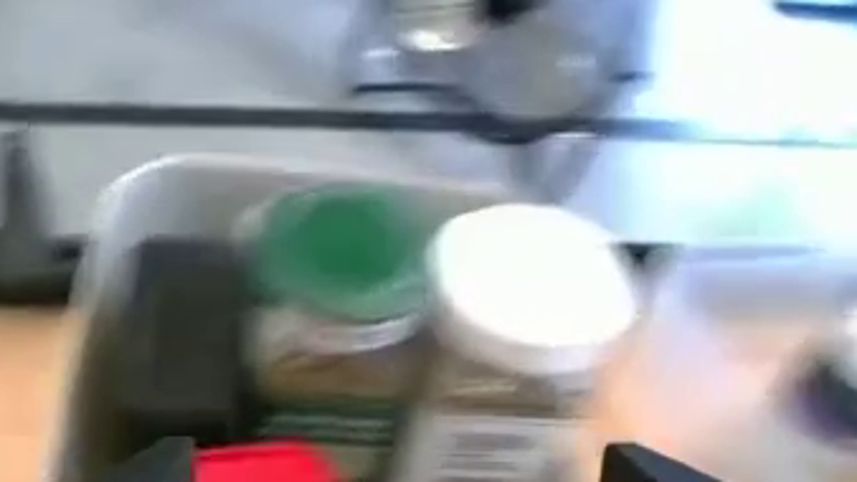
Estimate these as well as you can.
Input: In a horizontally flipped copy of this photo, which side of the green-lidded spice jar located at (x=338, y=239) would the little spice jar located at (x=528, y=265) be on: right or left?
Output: Left.
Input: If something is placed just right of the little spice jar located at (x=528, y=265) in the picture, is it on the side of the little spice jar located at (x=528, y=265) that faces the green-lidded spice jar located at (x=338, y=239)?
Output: No.
